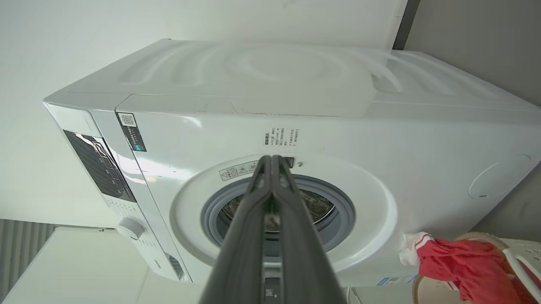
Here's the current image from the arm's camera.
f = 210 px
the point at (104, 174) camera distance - 0.37 meters
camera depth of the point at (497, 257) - 0.34 meters
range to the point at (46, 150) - 1.06 meters
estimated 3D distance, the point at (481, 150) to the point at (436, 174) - 0.08 meters
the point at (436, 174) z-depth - 0.36 meters
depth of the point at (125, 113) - 0.28 meters
